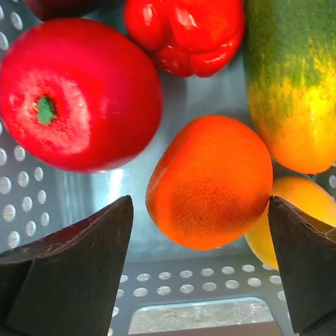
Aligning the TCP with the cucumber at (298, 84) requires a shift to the right.
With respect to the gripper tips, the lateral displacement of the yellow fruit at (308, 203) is 6 cm to the right.
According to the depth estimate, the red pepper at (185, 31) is 13 cm from the camera.
